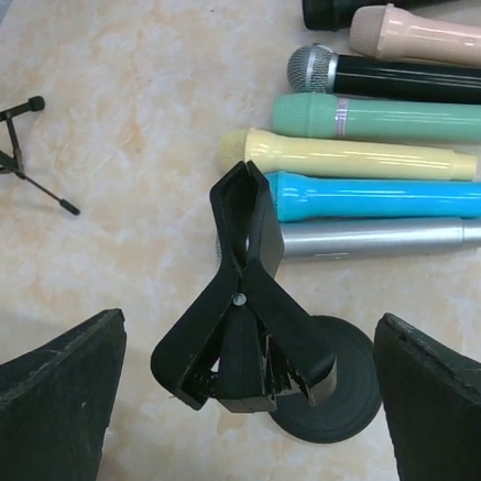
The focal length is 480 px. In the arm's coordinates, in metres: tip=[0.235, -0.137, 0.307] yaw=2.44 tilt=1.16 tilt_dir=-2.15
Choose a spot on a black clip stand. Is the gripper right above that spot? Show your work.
Black clip stand: at (293, 358)
Where the gripper would land: (244, 326)
Error right in the picture ≈ 0.019 m
Error up in the picture ≈ -0.012 m
Picture right, in the arm's axes = (cos(yaw), sin(yaw)) = (cos(2.44), sin(2.44)) = (-0.764, 0.645)
Picture up, in the arm's axes = (-sin(yaw), cos(yaw)) = (-0.645, -0.764)
Move = error right · picture right + error up · picture up = 0.019 · (-0.764, 0.645) + (-0.012) · (-0.645, -0.764) = (-0.007, 0.021) m
Goal = tip + move = (0.235, -0.137) + (-0.007, 0.021) = (0.228, -0.116) m
Length of the move = √((-0.007)² + 0.021²) = 0.022 m
Lined up (within 0.02 m)? 0.022 ≥ 0.02, so no
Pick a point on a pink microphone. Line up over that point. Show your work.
Pink microphone: at (393, 35)
Where the gripper would land: (244, 326)
Error right in the picture ≈ 0.074 m
Error up in the picture ≈ 0.304 m
Picture right, in the arm's axes = (cos(yaw), sin(yaw)) = (cos(2.44), sin(2.44)) = (-0.764, 0.645)
Picture up, in the arm's axes = (-sin(yaw), cos(yaw)) = (-0.645, -0.764)
Move = error right · picture right + error up · picture up = 0.074 · (-0.764, 0.645) + 0.304 · (-0.645, -0.764) = (-0.253, -0.185) m
Goal = tip + move = (0.235, -0.137) + (-0.253, -0.185) = (-0.018, -0.322) m
Length of the move = √((-0.253)² + (-0.185)²) = 0.313 m
Already lined up (within 0.02 m)? 0.313 ≥ 0.02, so no
